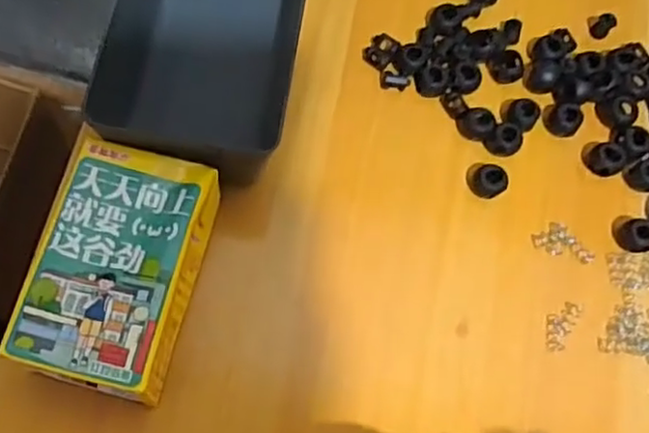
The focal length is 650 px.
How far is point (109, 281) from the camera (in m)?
0.28
